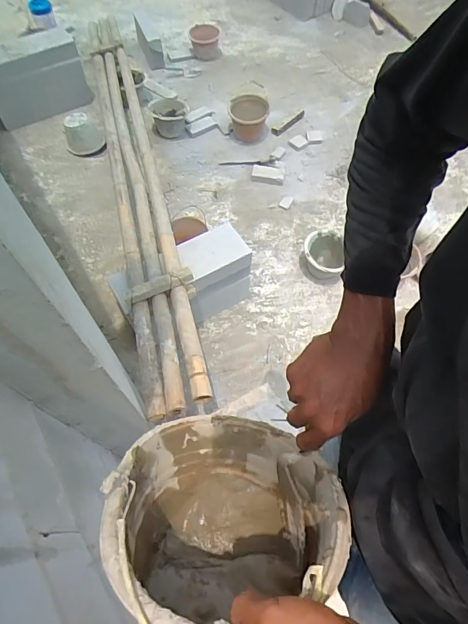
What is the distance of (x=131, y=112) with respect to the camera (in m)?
1.95

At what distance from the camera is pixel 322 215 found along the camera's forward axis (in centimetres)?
232.9

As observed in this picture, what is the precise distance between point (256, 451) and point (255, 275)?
1525mm

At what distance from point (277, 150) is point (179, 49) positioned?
74.6 centimetres

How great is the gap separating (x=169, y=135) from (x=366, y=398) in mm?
2058

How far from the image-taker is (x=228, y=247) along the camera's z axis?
1666 millimetres

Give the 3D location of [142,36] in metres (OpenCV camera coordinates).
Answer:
(-0.461, -1.390, 1.992)

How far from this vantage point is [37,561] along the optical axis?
1.495 feet

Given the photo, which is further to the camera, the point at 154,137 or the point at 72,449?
the point at 154,137

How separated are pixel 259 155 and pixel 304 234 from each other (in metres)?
0.56

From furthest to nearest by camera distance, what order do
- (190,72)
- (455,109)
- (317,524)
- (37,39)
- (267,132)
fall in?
(267,132)
(190,72)
(37,39)
(317,524)
(455,109)

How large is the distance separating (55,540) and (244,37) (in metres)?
2.80

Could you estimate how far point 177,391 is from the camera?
3.975 ft

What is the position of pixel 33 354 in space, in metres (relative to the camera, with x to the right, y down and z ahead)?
(-0.314, 0.066, 0.618)

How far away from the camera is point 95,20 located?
1.88 meters

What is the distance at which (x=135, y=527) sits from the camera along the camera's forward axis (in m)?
0.45

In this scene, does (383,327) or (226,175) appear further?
(226,175)

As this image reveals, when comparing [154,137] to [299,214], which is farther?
[299,214]

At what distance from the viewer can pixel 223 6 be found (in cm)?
217.5

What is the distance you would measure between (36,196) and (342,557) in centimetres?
204.2

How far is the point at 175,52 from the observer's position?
209.8cm

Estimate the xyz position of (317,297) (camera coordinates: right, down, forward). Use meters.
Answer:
(0.433, -0.078, 2.057)

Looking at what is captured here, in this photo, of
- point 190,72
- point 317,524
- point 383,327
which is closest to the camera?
point 383,327
